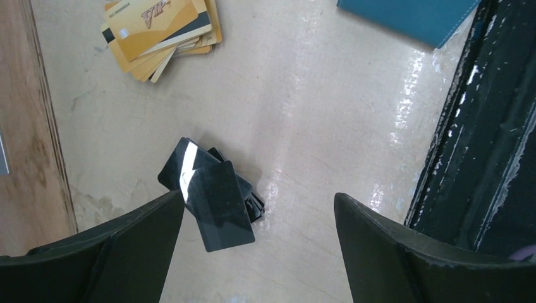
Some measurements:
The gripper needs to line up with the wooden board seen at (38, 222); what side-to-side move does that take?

Left 27.1 cm

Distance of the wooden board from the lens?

32.0 cm

